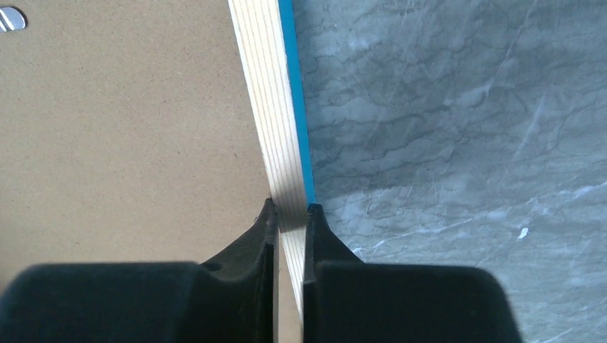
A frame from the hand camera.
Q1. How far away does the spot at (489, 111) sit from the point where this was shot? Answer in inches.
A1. About 4.8 inches

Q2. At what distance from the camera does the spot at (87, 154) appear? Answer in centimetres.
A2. About 15.2 centimetres

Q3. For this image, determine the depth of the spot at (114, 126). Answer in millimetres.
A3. About 142 millimetres

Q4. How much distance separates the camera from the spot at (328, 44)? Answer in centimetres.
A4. About 11.5 centimetres

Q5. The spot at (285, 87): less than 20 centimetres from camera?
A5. Yes

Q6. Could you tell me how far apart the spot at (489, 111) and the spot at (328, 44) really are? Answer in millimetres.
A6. About 69 millimetres

